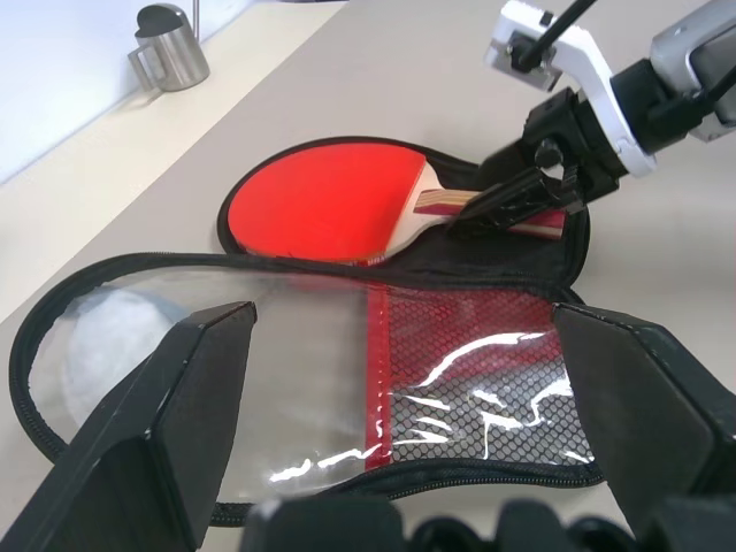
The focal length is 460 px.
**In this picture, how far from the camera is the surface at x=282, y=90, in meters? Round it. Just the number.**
0.50

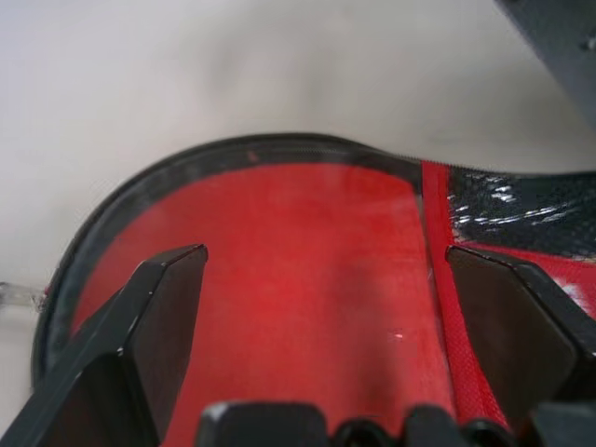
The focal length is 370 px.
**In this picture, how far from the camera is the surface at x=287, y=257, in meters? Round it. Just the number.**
0.16

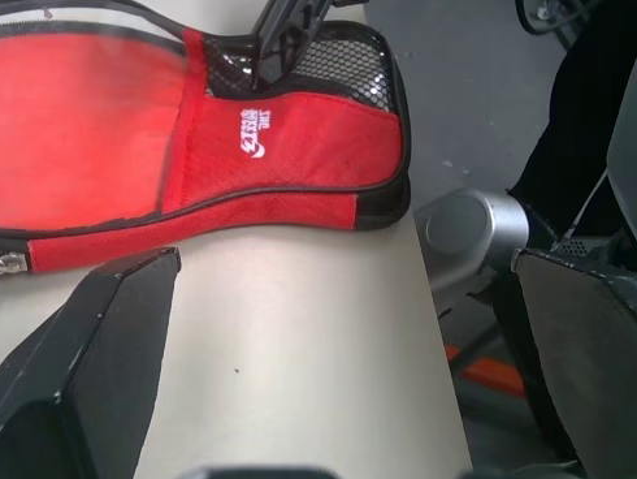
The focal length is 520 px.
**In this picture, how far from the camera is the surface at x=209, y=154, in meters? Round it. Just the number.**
0.23

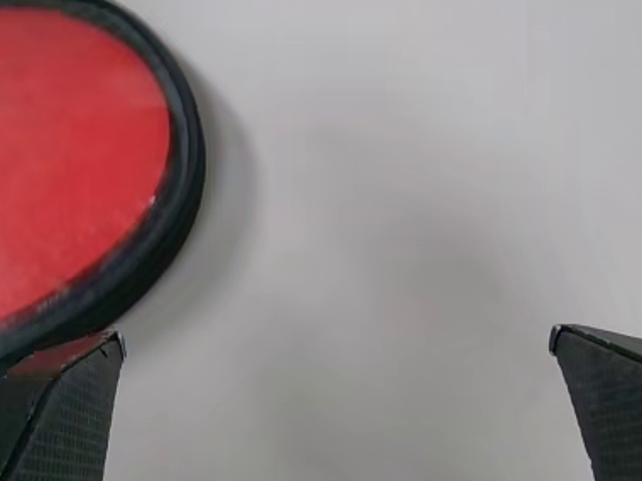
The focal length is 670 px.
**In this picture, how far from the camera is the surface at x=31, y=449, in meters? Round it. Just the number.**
0.06

